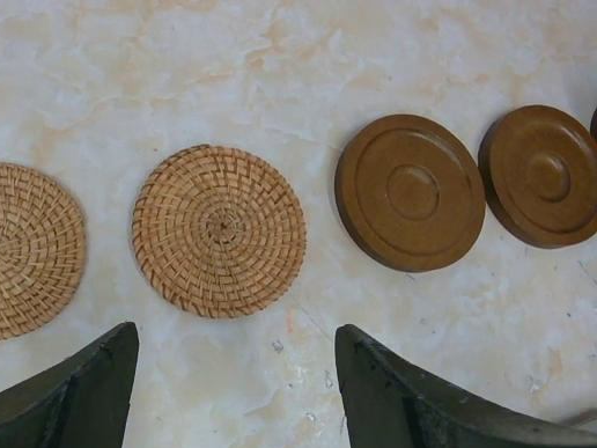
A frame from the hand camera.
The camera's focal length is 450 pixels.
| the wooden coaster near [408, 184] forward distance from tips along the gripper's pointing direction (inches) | 7 |
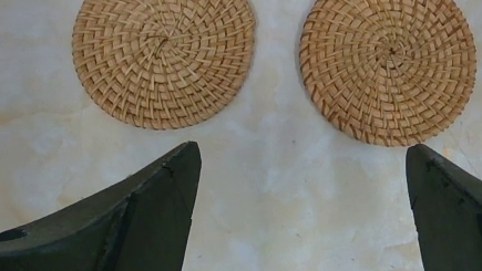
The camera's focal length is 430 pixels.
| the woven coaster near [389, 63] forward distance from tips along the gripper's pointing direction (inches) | 4 |
